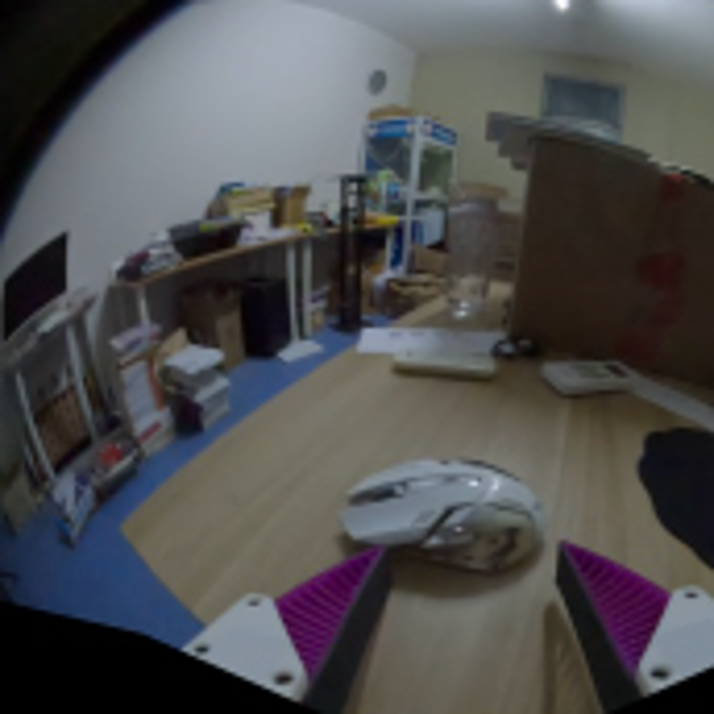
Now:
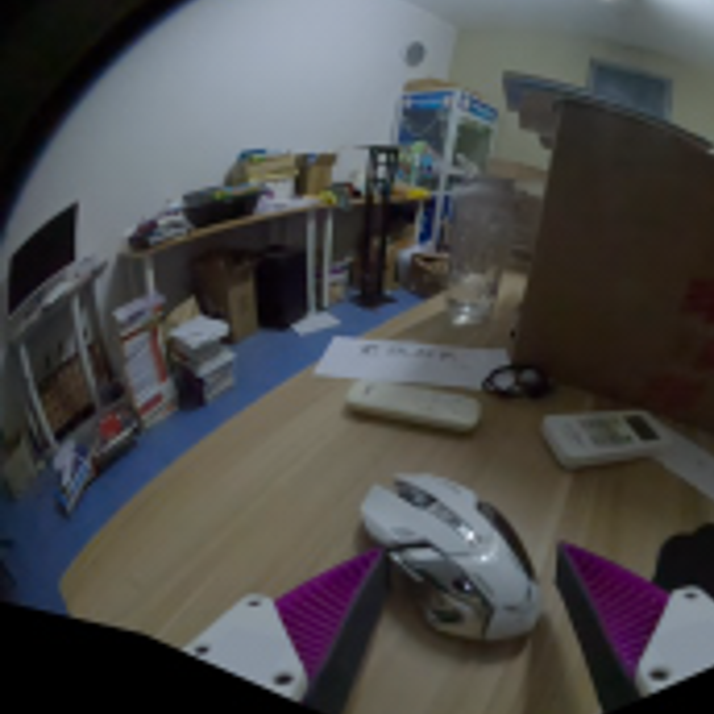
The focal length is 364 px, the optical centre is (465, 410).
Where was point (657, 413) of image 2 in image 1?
[627, 362]
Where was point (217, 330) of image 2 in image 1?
[212, 357]
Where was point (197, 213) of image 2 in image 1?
[184, 245]
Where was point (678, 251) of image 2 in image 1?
[626, 239]
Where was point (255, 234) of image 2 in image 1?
[236, 266]
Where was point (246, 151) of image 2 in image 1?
[225, 185]
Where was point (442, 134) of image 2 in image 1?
[406, 161]
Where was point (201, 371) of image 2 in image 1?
[198, 397]
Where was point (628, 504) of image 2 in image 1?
[614, 415]
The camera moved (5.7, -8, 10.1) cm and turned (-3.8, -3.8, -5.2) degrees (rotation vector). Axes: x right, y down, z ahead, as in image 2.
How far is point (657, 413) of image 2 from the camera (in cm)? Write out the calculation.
In image 1: (627, 362)
Lens distortion: too large to triangulate
Estimated depth ≈ 38.9 cm
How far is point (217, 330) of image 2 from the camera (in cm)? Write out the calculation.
In image 1: (212, 357)
Lens distortion: too large to triangulate
Estimated depth ≈ 125.9 cm
